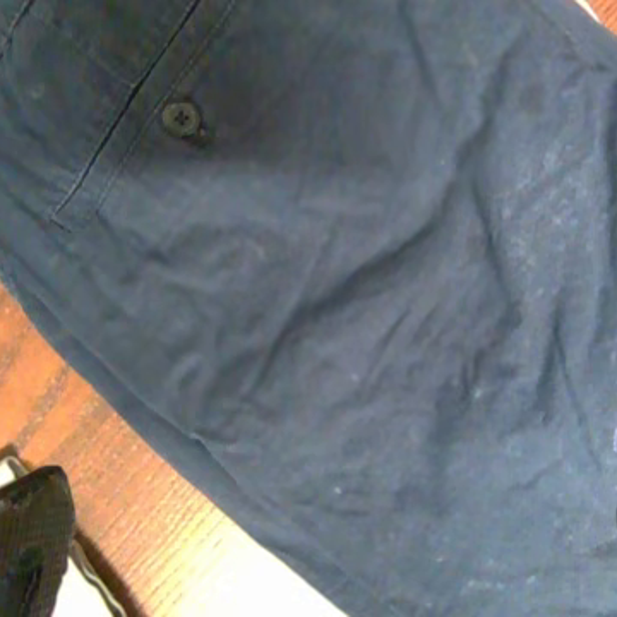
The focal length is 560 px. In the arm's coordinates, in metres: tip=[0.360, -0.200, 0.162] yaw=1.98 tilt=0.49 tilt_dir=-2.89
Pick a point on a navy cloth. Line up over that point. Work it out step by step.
Navy cloth: pixel (436, 268)
Spot straight below the gripper: (314, 403)
Offset right in the picture: about 0.053 m
Offset up in the picture: about 0.061 m
Picture right, in the arm's axes = (cos(yaw), sin(yaw)) = (cos(1.98), sin(1.98)) = (-0.398, 0.917)
Picture up, in the arm's axes = (-sin(yaw), cos(yaw)) = (-0.917, -0.398)
Move = offset right * picture right + offset up * picture up = 0.053 * (-0.398, 0.917) + 0.061 * (-0.917, -0.398) = (-0.077, 0.024) m
Goal = tip + move = (0.360, -0.200) + (-0.077, 0.024) = (0.283, -0.176) m
Distance to move = sqrt((-0.077)^2 + 0.024^2) = 0.081 m
Lined up to begin with (within 0.02 m)? 0.081 >= 0.02, so no
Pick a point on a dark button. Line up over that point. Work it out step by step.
Dark button: pixel (180, 112)
Spot straight below the gripper: (314, 403)
Offset right in the picture: about -0.059 m
Offset up in the picture: about 0.125 m
Picture right, in the arm's axes = (cos(yaw), sin(yaw)) = (cos(1.98), sin(1.98)) = (-0.398, 0.917)
Picture up, in the arm's axes = (-sin(yaw), cos(yaw)) = (-0.917, -0.398)
Move = offset right * picture right + offset up * picture up = -0.059 * (-0.398, 0.917) + 0.125 * (-0.917, -0.398) = (-0.091, -0.104) m
Goal = tip + move = (0.360, -0.200) + (-0.091, -0.104) = (0.269, -0.304) m
Distance to move = sqrt((-0.091)^2 + (-0.104)^2) = 0.138 m
Lined up to begin with (within 0.02 m)? 0.138 >= 0.02, so no
